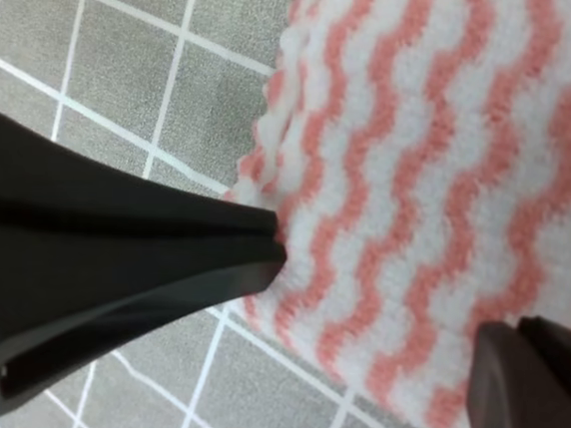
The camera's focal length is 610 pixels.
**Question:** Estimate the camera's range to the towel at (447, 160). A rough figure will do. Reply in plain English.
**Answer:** The towel at (447, 160) lies at roughly 14 cm from the camera.

